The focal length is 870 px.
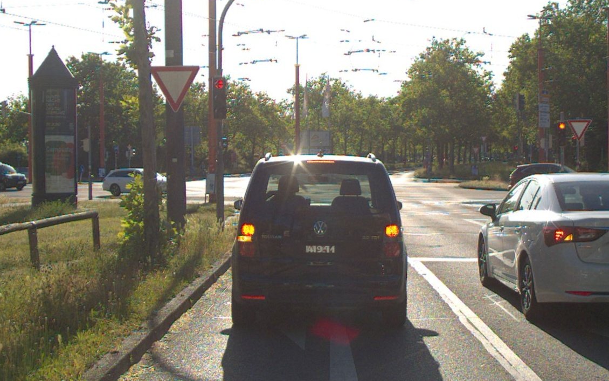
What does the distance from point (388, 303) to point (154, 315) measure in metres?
2.20

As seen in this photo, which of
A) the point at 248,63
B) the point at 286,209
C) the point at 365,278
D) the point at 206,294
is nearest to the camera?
the point at 365,278

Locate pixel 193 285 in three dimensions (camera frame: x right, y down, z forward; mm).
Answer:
(-1324, 1071, 10424)

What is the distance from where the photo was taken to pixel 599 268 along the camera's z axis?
805 cm

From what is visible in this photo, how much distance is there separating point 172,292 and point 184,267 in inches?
94.5

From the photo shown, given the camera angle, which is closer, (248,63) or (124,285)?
(124,285)

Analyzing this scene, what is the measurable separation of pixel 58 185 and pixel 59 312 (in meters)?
23.6

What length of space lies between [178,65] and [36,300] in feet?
24.0

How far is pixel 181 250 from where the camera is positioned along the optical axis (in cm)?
1357

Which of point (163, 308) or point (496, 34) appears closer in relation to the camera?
point (163, 308)

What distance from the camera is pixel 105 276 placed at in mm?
10068

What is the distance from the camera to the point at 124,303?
336 inches

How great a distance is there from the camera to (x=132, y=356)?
6596mm

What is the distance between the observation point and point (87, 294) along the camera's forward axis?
8.53 m

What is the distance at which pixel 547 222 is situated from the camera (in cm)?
859

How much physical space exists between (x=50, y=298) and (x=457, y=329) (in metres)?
3.75

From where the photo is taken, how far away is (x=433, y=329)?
844 centimetres

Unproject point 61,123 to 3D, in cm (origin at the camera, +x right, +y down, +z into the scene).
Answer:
(-836, -218, 3006)

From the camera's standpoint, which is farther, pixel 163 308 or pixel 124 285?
pixel 124 285

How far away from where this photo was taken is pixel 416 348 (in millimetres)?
7519

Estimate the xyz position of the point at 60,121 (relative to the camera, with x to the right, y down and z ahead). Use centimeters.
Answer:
(-836, -228, 3006)

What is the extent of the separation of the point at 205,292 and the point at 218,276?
4.06 ft

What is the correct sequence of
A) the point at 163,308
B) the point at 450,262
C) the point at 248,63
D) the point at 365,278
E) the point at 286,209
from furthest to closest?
the point at 248,63 > the point at 450,262 > the point at 286,209 > the point at 163,308 > the point at 365,278
